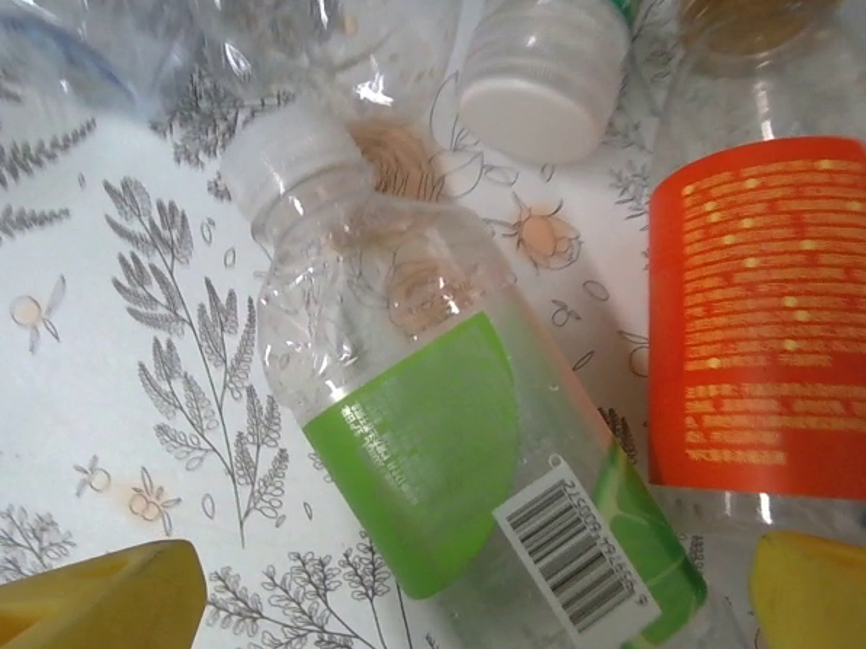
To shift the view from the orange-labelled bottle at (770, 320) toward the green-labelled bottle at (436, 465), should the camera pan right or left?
left
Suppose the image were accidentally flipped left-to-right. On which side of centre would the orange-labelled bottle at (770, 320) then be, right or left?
left
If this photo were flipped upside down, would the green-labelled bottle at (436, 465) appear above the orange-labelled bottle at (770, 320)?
yes
